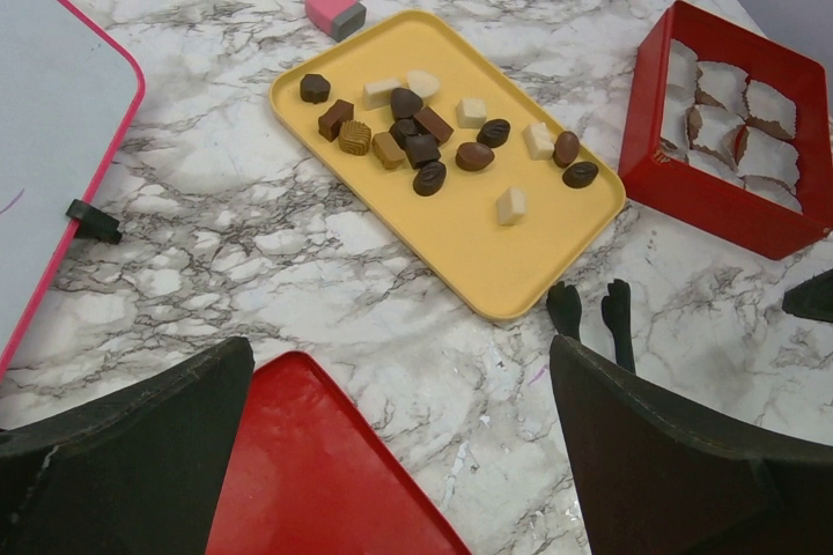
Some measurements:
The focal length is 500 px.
Q1. In the wrist camera image, does the yellow plastic tray located at (499, 263) need to be moved right or left to be at the red box located at (669, 185)?
A1. Right.

Q2. Would a 36cm advance of the gripper push its fingertips past the spot where they're even with the yellow plastic tray located at (499, 263)? Return a boolean.
A2. True

Q3. Would the fingertips end up short of the red box located at (669, 185) if the gripper moved forward exactly 20cm? Return a boolean.
A3. True

